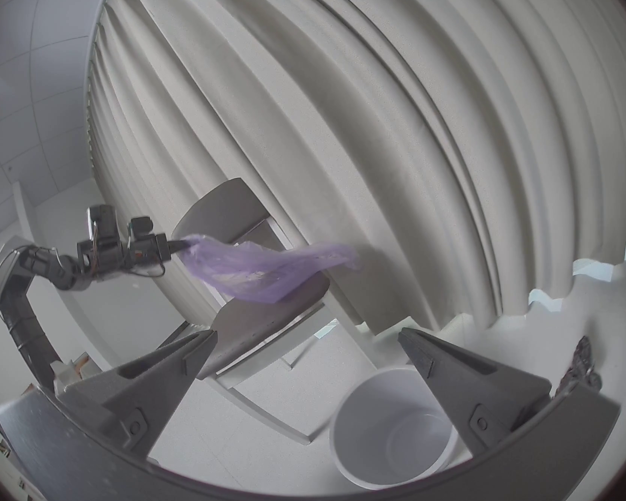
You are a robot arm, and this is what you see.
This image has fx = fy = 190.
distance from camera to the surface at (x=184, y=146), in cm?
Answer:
The camera is 65.4 cm from the surface at (x=184, y=146).
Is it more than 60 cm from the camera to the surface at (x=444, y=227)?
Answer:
nope
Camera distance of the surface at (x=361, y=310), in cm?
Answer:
Estimated at 67.1 cm.
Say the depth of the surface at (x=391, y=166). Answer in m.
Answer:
Close to 0.387 m.
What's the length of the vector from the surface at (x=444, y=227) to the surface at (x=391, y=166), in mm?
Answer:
Just about 178 mm.
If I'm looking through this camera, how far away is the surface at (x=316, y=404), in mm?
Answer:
About 587 mm.
